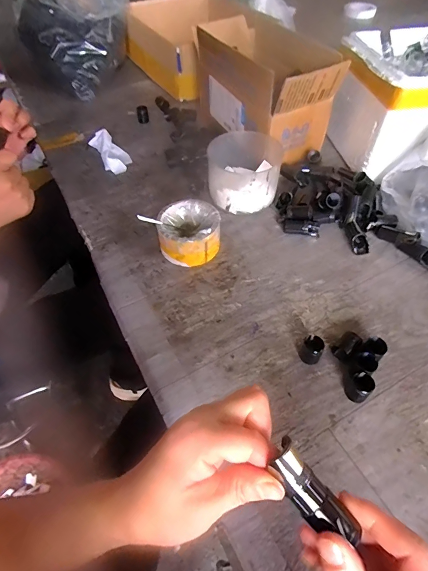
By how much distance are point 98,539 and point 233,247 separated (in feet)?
1.220

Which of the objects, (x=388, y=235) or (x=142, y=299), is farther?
(x=388, y=235)

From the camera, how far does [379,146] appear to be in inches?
21.19

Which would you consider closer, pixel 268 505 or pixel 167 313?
pixel 268 505

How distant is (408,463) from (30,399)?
1102 millimetres

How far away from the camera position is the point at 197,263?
19.14 inches

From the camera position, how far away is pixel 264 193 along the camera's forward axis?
525 mm

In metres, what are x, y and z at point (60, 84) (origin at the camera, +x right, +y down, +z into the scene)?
(-0.366, -0.477, 0.832)

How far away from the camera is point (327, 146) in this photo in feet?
2.108

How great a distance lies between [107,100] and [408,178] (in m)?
0.655

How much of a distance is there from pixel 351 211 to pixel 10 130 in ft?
1.688

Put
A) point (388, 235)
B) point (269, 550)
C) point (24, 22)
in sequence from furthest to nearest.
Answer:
point (24, 22)
point (388, 235)
point (269, 550)

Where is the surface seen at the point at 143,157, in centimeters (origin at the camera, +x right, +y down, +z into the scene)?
(-13.2, -24.0, 65.8)

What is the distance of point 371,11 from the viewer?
42.26 inches

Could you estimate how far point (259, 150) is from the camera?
0.580m

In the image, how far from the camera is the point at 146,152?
665 millimetres

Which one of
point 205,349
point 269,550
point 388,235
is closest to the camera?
point 269,550

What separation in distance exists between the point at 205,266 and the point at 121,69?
2.189 feet

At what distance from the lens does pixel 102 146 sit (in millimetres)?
646

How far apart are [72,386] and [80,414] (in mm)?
112

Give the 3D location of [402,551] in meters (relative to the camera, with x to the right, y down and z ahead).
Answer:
(0.101, 0.143, 0.188)

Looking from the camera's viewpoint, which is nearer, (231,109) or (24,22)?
(231,109)

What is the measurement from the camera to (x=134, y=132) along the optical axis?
71.5 cm
